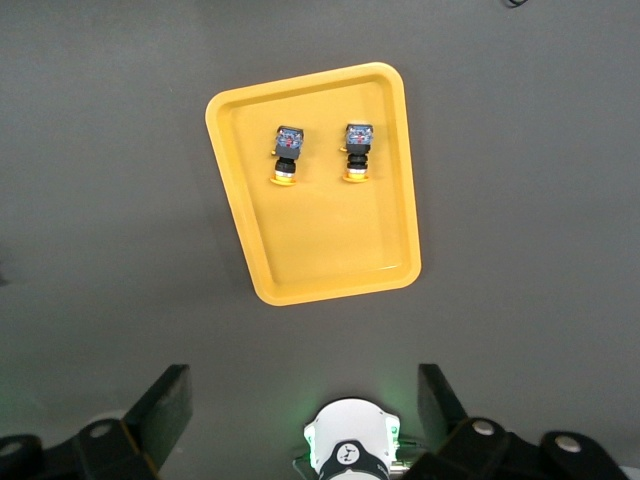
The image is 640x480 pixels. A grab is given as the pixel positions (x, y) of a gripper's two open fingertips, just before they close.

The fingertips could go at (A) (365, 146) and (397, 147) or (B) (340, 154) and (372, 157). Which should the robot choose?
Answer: B

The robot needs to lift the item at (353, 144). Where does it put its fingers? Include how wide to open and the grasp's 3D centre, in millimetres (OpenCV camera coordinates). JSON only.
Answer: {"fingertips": [[338, 150], [376, 152]], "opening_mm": 54, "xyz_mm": [49, -129, 552]}

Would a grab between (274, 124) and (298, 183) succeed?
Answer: Yes

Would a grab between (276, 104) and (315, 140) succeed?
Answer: No

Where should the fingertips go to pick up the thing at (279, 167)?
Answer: [[266, 149], [306, 158]]

